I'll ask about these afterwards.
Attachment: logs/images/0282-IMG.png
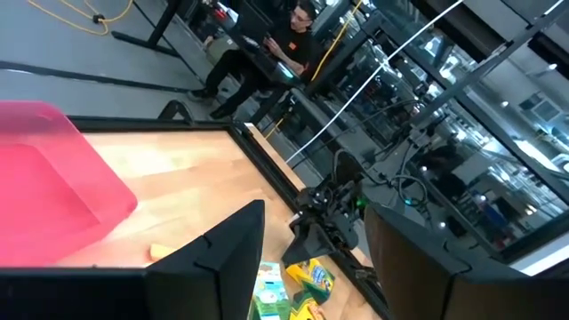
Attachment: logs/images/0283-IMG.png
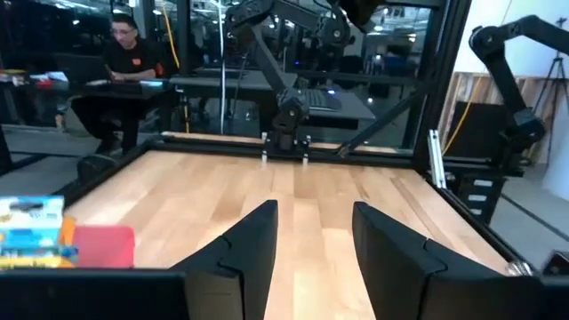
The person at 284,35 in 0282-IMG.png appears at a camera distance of 8.8 feet.
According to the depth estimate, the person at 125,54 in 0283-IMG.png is 8.3 feet from the camera.
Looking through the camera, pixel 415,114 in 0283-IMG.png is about 2.7 feet away.
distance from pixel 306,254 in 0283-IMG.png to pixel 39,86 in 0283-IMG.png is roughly 8.2 feet
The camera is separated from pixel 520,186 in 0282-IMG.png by 10.2 feet.
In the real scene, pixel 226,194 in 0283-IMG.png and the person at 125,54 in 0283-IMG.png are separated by 8.4 feet, point to point.
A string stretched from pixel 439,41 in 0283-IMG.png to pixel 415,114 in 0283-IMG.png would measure 0.7 feet.
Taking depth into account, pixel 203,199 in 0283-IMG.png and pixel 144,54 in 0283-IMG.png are 8.7 feet apart.
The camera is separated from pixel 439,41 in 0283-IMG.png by 2.2 feet.
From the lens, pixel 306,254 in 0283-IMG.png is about 1.4 feet away.
